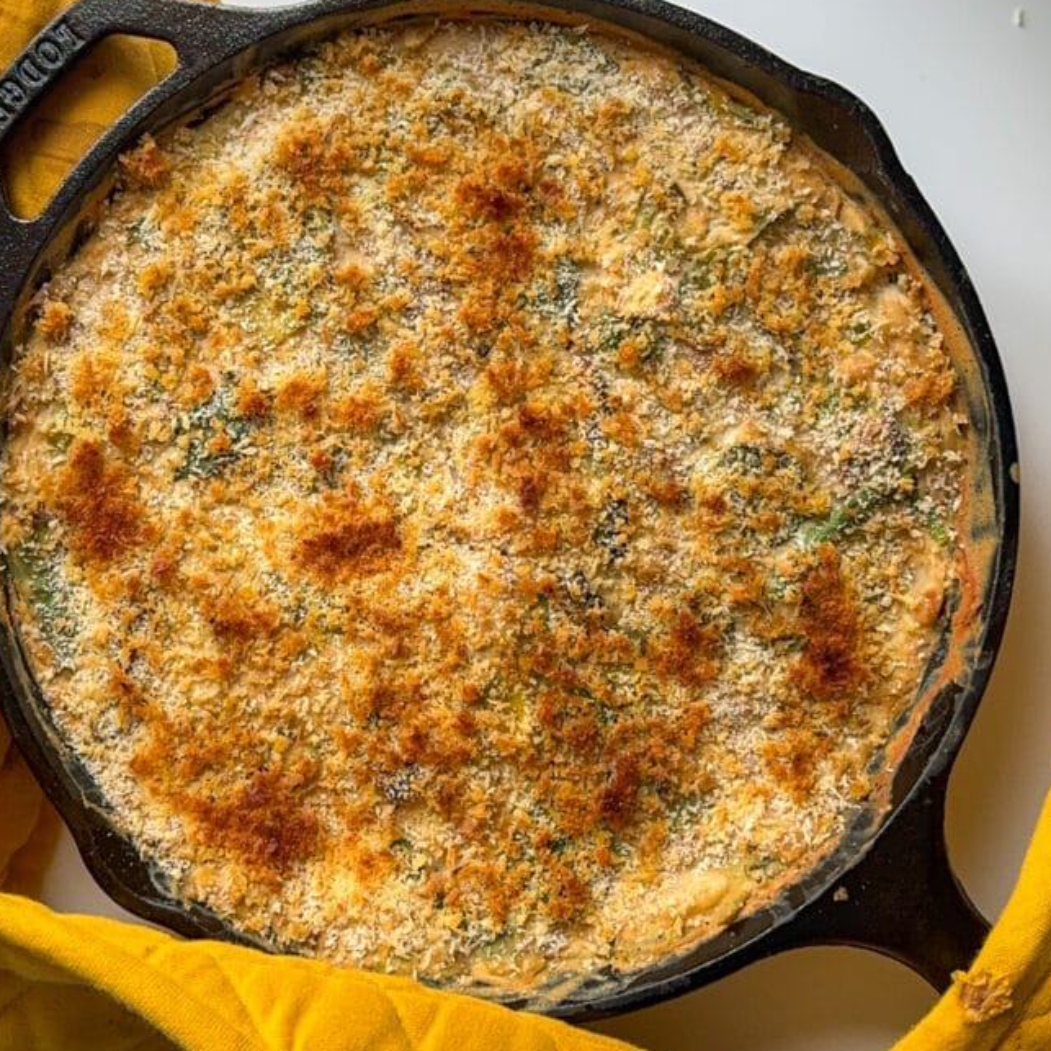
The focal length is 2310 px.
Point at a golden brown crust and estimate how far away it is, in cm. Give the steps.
Pixel: (483, 502)
Edge pixels: (281, 945), (684, 67)
Size in pixels = sqrt((684 - 281)^2 + (945 - 67)^2) = 966 px
Physical size: about 28.9 cm
Distance from the camera = focal length * physical size / size in pixels = 2310 * 28.9 / 966 = 69.1 cm
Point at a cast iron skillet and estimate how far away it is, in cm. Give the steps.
Pixel: (223, 48)
Edge pixels: (5, 72), (984, 925)
Size in pixels = sqrt((984 - 5)^2 + (925 - 72)^2) = 1298 px
Physical size: about 37.4 cm
Distance from the camera = focal length * physical size / size in pixels = 2310 * 37.4 / 1298 = 66.6 cm
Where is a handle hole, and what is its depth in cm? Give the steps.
Pixel: (77, 116)
Edge pixels: (7, 203), (149, 40)
Size in pixels = sqrt((149 - 7)^2 + (203 - 40)^2) = 216 px
Physical size: about 6.5 cm
Distance from the camera = focal length * physical size / size in pixels = 2310 * 6.5 / 216 = 69.5 cm
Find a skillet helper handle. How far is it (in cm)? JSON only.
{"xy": [41, 72], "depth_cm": 66.3}
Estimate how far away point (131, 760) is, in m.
0.692
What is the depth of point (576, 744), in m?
0.689
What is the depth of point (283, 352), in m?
0.697
